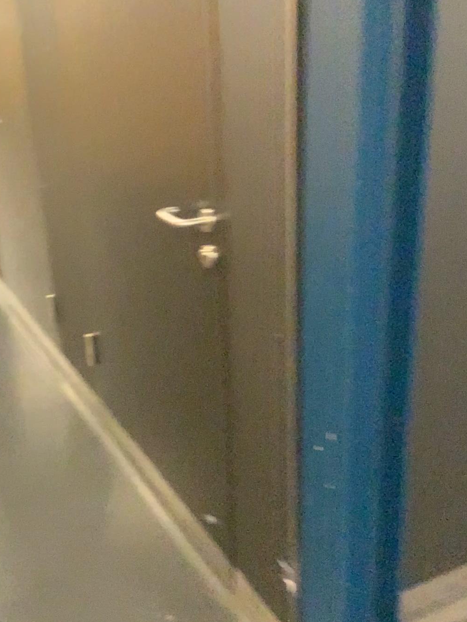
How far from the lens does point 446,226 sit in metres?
1.55

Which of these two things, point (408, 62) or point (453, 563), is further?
point (453, 563)

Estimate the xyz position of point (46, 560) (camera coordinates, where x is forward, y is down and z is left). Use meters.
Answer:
(2.12, 0.72, 0.54)

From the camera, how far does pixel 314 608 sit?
1601mm

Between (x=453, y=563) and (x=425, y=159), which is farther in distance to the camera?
(x=453, y=563)

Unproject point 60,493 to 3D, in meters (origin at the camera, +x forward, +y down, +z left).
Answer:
(2.43, 0.60, 0.57)

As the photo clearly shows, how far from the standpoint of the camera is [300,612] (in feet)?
5.45

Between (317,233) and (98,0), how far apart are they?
1.14 m

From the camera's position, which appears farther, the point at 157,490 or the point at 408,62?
the point at 157,490

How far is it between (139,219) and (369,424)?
0.94m

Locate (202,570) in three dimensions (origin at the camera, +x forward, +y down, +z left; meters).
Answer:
(2.07, 0.72, 0.09)

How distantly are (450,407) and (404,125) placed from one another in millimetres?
714

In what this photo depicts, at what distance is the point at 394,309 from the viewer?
1.46 m

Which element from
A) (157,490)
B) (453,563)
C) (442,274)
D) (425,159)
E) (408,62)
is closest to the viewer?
(408,62)

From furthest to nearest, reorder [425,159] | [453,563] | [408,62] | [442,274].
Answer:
[453,563]
[442,274]
[425,159]
[408,62]

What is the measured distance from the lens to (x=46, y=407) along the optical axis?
3.01 m

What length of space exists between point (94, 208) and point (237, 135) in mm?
1042

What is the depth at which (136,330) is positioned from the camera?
2.29 meters

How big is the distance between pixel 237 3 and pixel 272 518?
1.10 metres

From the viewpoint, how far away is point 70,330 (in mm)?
3049

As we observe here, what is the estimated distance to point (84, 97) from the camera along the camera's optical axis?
2.32 metres

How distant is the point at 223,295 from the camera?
1695 millimetres

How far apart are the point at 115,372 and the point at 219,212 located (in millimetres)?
1095
